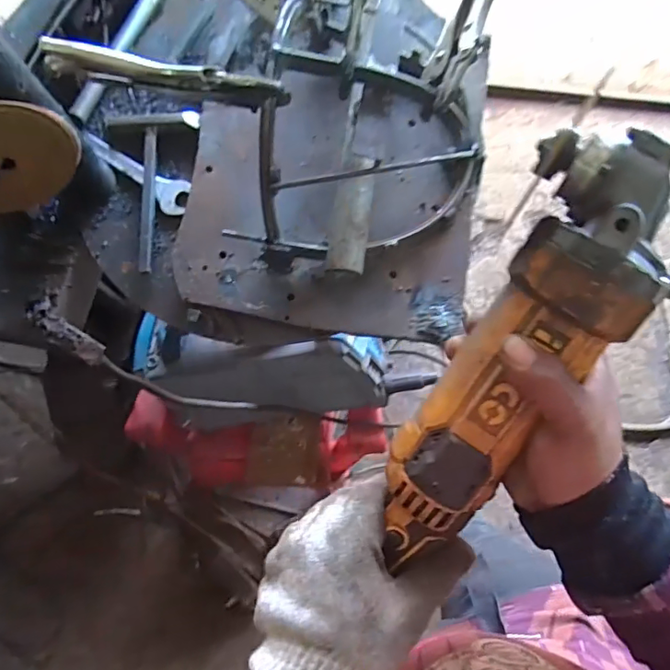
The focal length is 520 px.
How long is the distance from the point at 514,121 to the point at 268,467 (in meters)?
1.199

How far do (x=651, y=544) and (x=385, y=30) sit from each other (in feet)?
1.406

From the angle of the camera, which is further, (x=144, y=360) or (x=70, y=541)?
(x=70, y=541)

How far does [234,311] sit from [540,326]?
0.986 ft

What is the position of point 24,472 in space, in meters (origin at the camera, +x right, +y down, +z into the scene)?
(-0.748, 0.331, 1.270)

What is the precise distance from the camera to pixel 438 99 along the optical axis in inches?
16.77

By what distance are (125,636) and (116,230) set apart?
103.2cm

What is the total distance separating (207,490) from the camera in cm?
119.6

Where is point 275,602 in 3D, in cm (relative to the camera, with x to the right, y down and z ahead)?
(-3.6, 16.2, 31.7)

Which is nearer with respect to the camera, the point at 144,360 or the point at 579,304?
the point at 579,304

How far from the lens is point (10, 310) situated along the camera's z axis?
541 millimetres

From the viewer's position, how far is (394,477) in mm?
320

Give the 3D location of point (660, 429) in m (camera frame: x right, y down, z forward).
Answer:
(0.784, 0.227, 1.251)

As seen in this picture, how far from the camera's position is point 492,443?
0.947 ft

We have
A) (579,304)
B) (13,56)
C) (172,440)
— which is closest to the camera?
(579,304)

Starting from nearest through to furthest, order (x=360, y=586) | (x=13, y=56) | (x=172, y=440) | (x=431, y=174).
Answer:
1. (x=360, y=586)
2. (x=13, y=56)
3. (x=431, y=174)
4. (x=172, y=440)

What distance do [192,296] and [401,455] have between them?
0.886 feet

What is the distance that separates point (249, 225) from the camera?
0.508 meters

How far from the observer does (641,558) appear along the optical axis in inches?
10.41

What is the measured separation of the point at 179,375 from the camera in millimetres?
878

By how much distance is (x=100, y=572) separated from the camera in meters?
1.204

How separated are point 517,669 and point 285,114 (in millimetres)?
517

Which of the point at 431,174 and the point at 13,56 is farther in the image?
the point at 431,174
